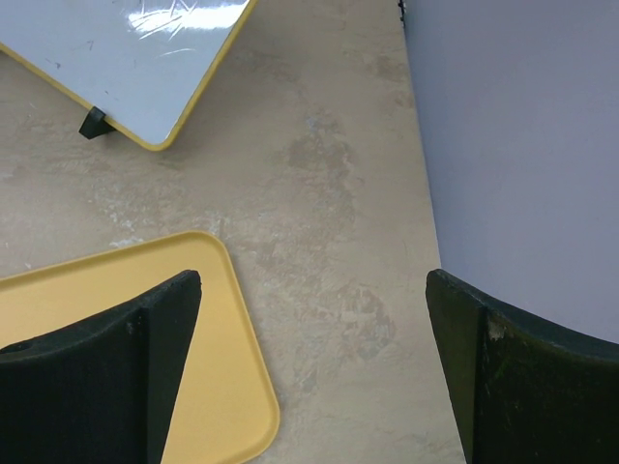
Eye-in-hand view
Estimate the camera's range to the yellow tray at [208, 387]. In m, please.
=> 0.353 metres, roughly.
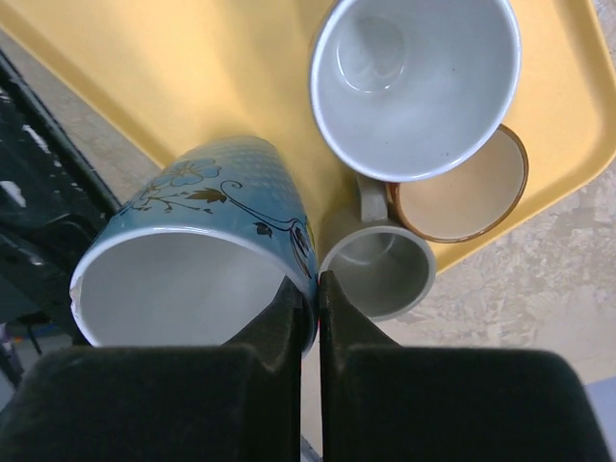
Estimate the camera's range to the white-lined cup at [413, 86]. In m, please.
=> 0.178 metres, roughly.
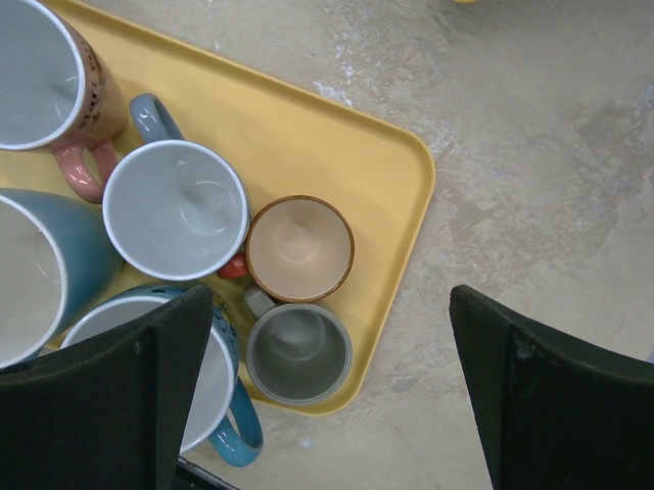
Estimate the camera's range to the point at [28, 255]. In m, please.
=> 0.256 metres, roughly.
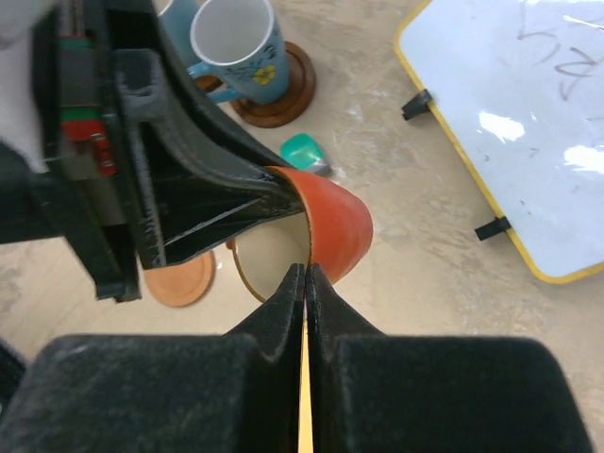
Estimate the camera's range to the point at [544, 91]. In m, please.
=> 0.313 metres, roughly.
